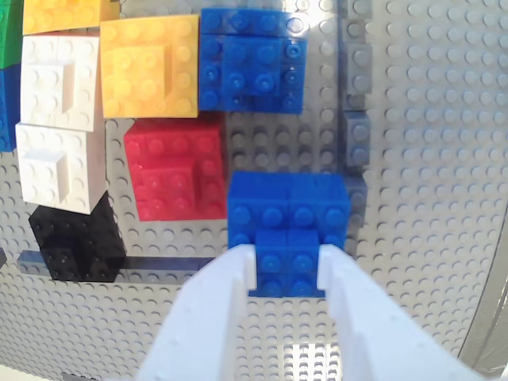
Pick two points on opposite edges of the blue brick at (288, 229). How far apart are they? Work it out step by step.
Real size: about 3.7 cm
Opposite edges: (286, 296), (290, 173)
Size in the image = sqrt((290 - 286)^2 + (296 - 173)^2) = 123 px
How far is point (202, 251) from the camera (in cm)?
17.8
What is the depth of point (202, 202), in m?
0.143
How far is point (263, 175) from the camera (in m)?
0.133
